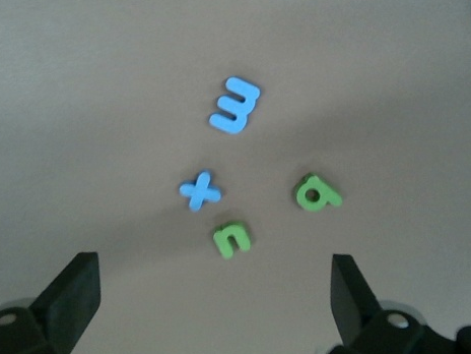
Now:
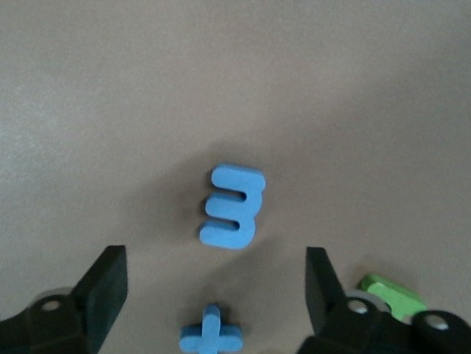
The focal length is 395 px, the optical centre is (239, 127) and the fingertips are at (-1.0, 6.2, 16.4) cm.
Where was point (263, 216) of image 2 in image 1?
[254, 114]
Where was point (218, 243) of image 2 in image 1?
[220, 126]
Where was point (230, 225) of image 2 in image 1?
[231, 116]
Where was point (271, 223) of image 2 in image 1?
[257, 122]
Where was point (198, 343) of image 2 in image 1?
[192, 190]
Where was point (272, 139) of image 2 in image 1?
[272, 68]
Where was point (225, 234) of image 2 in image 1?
[226, 121]
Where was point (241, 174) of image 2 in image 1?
[245, 85]
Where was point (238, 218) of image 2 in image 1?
[236, 112]
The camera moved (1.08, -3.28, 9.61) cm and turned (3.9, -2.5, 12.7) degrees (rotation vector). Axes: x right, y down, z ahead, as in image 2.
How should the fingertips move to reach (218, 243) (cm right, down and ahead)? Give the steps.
In image 1: (220, 126)
Lens distortion: small
Corrected for the turn = (220, 126) rotated by (-3.9, 2.5, -12.7) degrees = (240, 155)
Shift in y = 155 − 243 = -88 px
Pixels from centre = 155 − 127 = 28 px
Depth = (focal length × move down − pixels from centre × move ahead) / shift = (395 × (-3.28) − 28 × 9.61) / (-88) = (-1295.6 − 269.08) / (-88) = -1564.68 / (-88) = 17.8 cm
Right of the camera = (x − centre x) × depth / focal length = (218 − 239) × 17.8 / 395 = -0.9 cm
Down from the camera = (y − centre y) × depth / focal length = (243 − 127) × 17.8 / 395 = 5.2 cm
From the fingertips = (right, down, depth) − fingertips = (-0.9, 5.2, 17.8) − (-1.0, 6.2, 16.4) = (0.1, -1.0, 1.4) cm
Would the fingertips close on that exact spot? maybe
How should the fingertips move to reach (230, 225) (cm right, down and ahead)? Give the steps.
In image 1: (231, 116)
Lens distortion: small
Corrected for the turn = (231, 116) rotated by (-3.9, 2.5, -12.7) degrees = (249, 143)
Shift in y = 143 − 225 = -82 px
Pixels from centre = 143 − 127 = 16 px
Depth = (focal length × move down − pixels from centre × move ahead) / shift = (395 × (-3.28) − 16 × 9.61) / (-82) = (-1295.6 − 153.76) / (-82) = -1449.36 / (-82) = 17.7 cm
Right of the camera = (x − centre x) × depth / focal length = (230 − 239) × 17.7 / 395 = -0.4 cm
Down from the camera = (y − centre y) × depth / focal length = (225 − 127) × 17.7 / 395 = 4.4 cm
From the fingertips = (right, down, depth) − fingertips = (-0.4, 4.4, 17.7) − (-1.0, 6.2, 16.4) = (0.6, -1.8, 1.3) cm
Would the fingertips close on that exact spot? maybe
